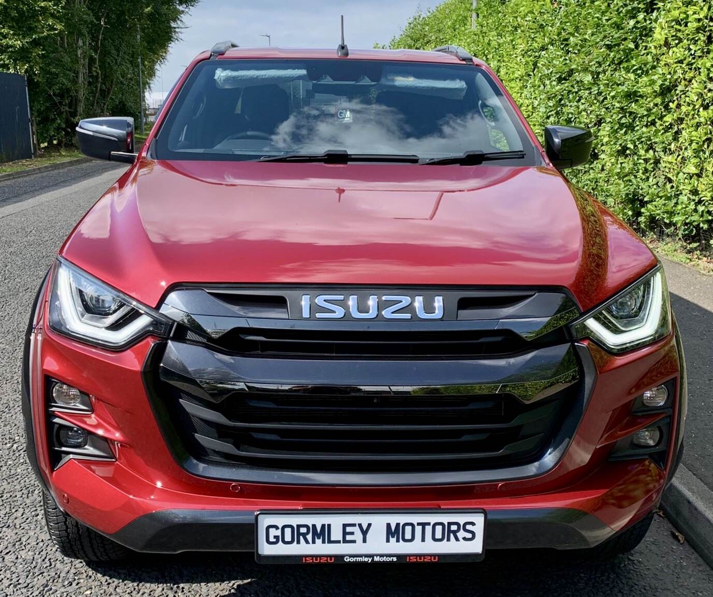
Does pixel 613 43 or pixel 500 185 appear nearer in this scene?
pixel 500 185

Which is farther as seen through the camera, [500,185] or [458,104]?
[458,104]

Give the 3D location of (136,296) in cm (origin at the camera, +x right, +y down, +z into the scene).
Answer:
(-58, 0, 202)

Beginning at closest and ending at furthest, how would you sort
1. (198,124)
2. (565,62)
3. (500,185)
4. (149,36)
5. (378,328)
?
(378,328), (500,185), (198,124), (565,62), (149,36)

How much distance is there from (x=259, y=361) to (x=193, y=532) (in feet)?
1.61

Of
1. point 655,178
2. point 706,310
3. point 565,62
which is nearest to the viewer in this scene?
point 706,310

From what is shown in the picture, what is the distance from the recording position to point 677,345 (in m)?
2.24

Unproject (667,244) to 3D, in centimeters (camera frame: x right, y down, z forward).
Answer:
(301, -52, 738)

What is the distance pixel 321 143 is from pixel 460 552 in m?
1.82

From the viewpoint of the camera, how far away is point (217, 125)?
3.35 m

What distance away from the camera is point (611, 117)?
7621 mm

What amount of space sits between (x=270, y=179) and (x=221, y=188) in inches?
8.2

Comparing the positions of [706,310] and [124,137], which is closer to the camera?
[124,137]

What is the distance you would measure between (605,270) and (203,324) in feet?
3.77

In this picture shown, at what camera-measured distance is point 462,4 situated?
69.4 ft

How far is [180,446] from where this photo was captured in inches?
78.6

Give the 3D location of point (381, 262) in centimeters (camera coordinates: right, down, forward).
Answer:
(7, -10, 206)

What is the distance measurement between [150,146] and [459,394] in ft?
6.24

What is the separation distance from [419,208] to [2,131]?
18.6 metres

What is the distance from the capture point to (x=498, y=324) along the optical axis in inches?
78.2

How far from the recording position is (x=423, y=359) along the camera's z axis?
1.98 metres

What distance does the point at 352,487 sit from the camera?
2.00 m

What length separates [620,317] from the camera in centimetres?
213
